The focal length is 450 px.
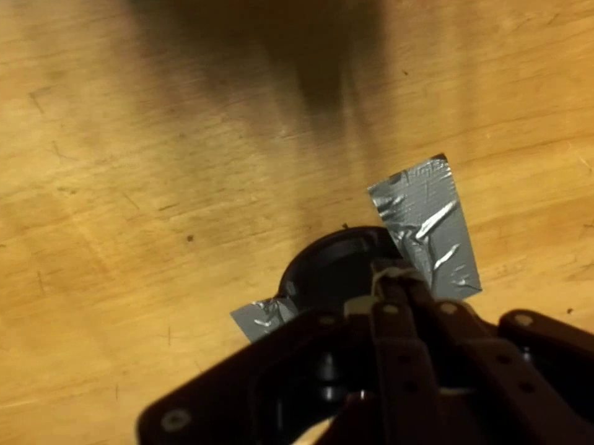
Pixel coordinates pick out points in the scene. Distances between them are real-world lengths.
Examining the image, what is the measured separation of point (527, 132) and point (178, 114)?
193 mm

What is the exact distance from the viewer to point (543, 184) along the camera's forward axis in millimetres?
281

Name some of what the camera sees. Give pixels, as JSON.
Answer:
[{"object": "thin pale elastic", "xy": [398, 272]}]

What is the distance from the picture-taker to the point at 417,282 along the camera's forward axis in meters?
0.14

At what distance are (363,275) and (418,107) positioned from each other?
0.10 meters

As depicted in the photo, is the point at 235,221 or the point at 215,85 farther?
the point at 235,221

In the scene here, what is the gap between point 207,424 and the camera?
8.2cm

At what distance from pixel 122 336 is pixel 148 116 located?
0.16 m

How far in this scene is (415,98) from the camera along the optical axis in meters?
0.24

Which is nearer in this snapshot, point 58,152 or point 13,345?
point 58,152

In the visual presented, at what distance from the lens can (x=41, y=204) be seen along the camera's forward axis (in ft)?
0.80

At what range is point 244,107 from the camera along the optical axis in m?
0.23

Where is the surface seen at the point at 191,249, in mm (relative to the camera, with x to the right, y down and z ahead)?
(-63, 16, 273)

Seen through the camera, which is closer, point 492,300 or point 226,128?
point 226,128

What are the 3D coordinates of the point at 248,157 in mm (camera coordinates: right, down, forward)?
(-26, -35, 244)

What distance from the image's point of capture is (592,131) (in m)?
0.26

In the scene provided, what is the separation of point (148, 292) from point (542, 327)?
235 mm

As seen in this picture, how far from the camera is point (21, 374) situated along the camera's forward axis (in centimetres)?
31.1
